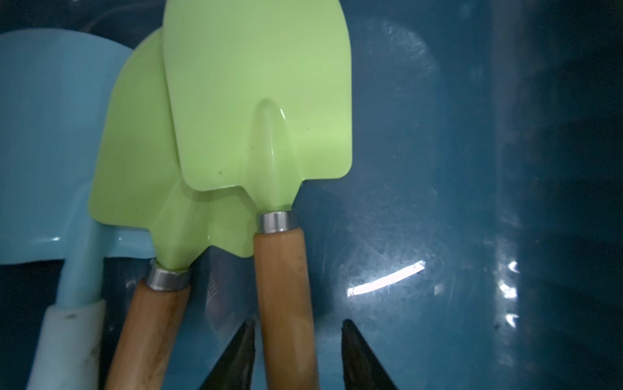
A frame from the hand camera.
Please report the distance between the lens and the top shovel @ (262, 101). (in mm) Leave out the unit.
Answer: 84
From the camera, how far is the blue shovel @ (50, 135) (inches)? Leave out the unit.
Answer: 3.0
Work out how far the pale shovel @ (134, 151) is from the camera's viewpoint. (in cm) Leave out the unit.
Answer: 8.3
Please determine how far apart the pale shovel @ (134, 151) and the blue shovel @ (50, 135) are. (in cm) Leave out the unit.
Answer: 2.6
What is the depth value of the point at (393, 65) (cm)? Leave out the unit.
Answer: 9.5
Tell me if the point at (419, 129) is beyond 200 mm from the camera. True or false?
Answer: false
